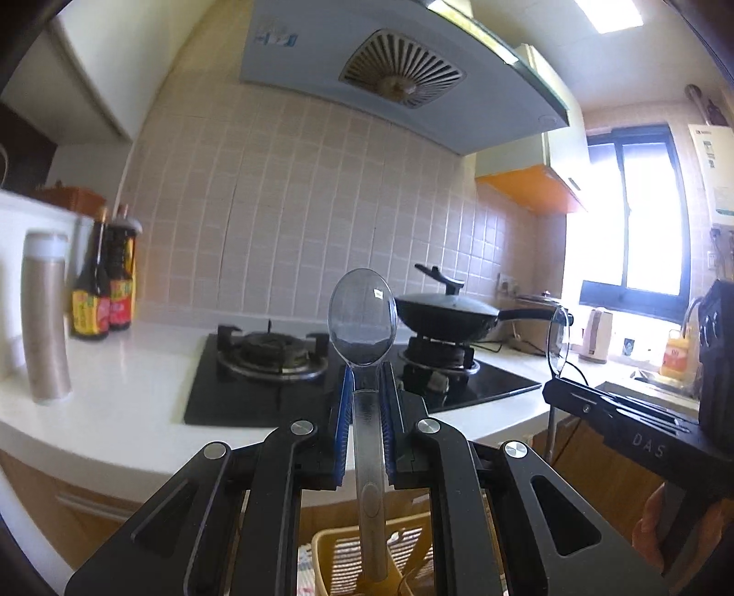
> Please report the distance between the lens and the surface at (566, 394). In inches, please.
5.6
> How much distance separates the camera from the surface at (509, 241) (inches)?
47.1
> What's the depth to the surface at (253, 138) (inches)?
26.5
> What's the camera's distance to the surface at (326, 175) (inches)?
31.1
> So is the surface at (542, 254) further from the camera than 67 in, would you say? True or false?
false
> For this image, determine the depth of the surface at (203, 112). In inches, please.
23.0
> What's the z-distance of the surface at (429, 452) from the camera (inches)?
2.8
